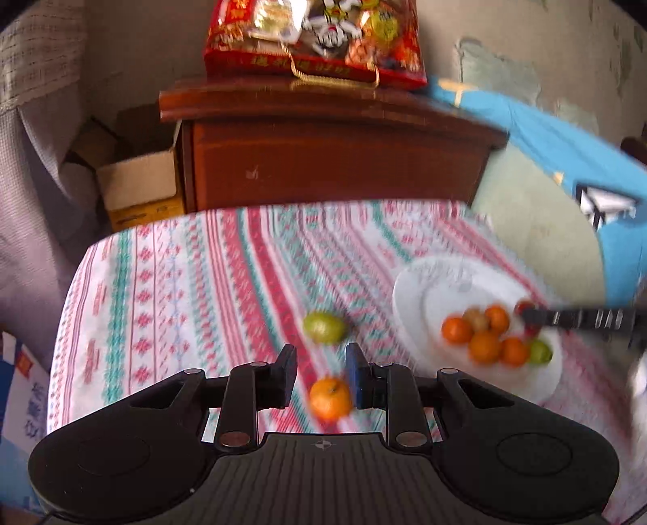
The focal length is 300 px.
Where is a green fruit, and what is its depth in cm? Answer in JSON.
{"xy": [322, 327], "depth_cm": 24.2}
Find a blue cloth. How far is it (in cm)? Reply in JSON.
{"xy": [558, 146], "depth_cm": 32.1}
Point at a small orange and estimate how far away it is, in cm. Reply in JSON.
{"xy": [457, 330], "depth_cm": 25.1}
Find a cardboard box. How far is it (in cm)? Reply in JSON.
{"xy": [142, 186], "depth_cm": 38.3}
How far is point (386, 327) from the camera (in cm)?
27.3
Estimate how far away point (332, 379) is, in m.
0.210
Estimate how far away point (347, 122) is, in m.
0.316
